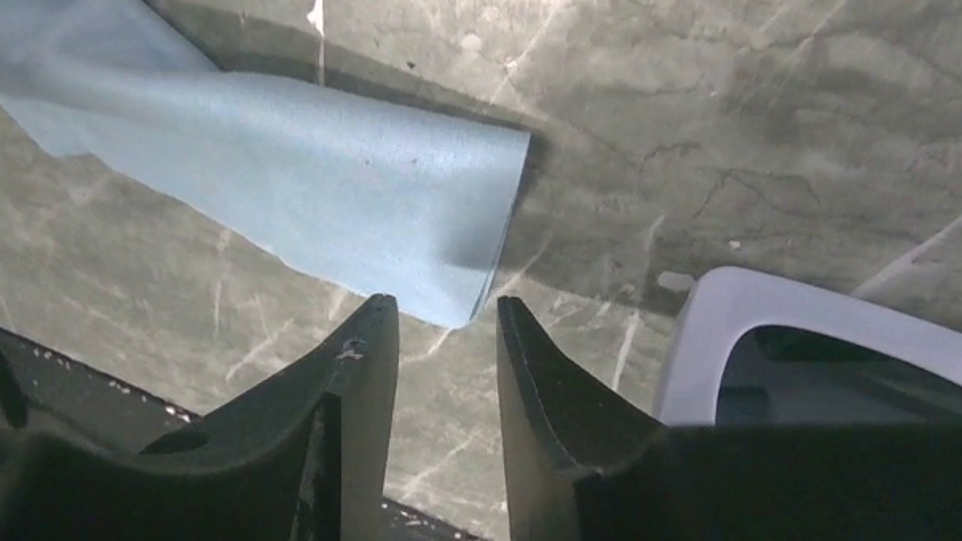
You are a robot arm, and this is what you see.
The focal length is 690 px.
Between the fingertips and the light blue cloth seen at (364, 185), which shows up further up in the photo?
The light blue cloth seen at (364, 185) is further up in the photo.
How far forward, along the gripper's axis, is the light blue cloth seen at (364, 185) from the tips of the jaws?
About 0.022 metres along the axis.
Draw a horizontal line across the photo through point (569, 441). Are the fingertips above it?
Yes.
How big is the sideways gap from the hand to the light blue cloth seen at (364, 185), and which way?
Around 0.017 metres to the left.
